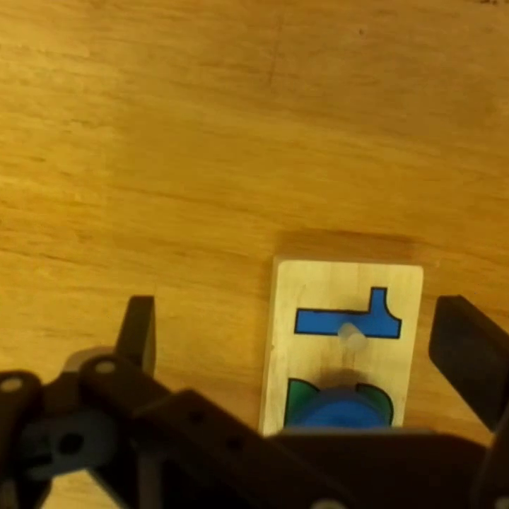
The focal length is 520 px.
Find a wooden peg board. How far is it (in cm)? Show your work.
Pixel: (324, 290)
Edges: (267, 343), (412, 356)
Size in pixels = √((412 − 267)² + (356 − 343)²) = 146 px
Physical size ≈ 5.5 cm
Distance from the camera = focal length × physical size ÷ size in pixels = 520 × 5.5 ÷ 146 = 19.6 cm
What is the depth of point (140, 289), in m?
0.192
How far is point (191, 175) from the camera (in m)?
0.184
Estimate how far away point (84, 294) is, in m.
0.192
